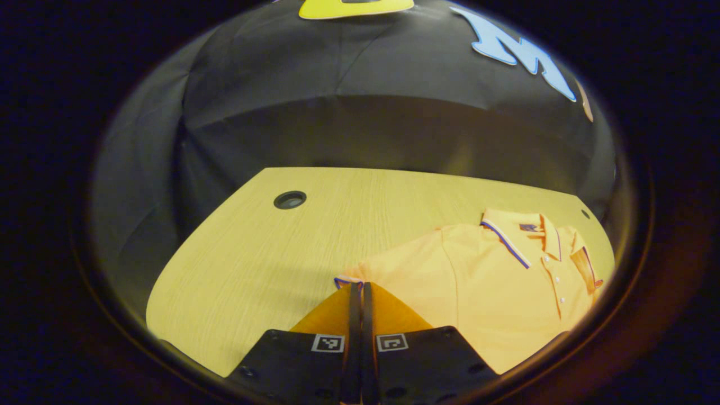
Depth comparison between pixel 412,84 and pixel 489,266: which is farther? pixel 412,84
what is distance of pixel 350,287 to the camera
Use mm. 125
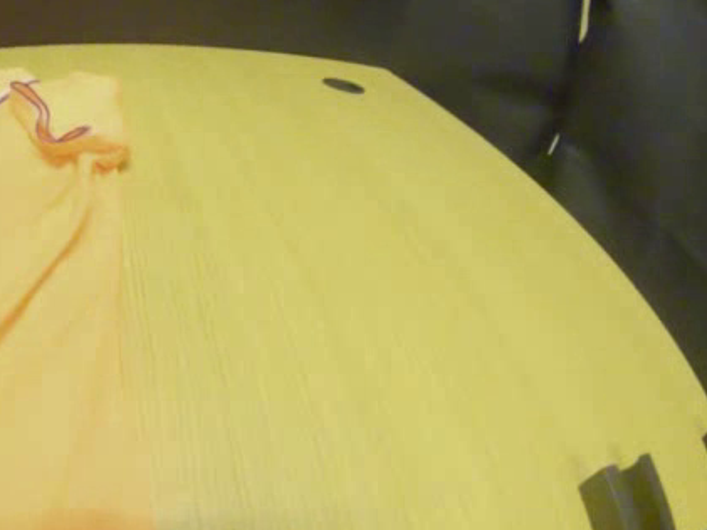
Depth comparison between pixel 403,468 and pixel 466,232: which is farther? pixel 466,232
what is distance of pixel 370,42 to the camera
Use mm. 782
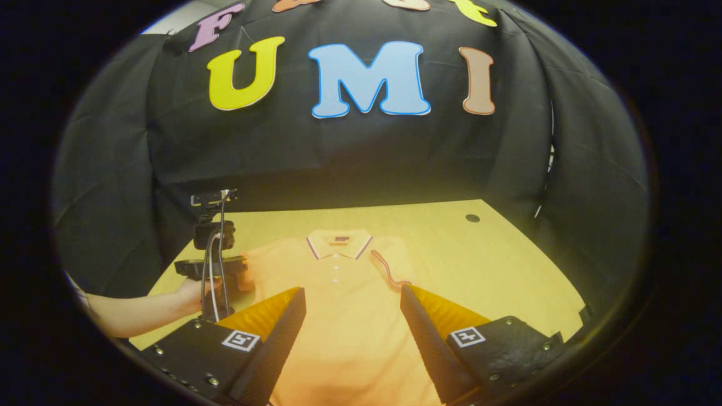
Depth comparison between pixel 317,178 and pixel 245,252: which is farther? pixel 317,178
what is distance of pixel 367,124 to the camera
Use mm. 557
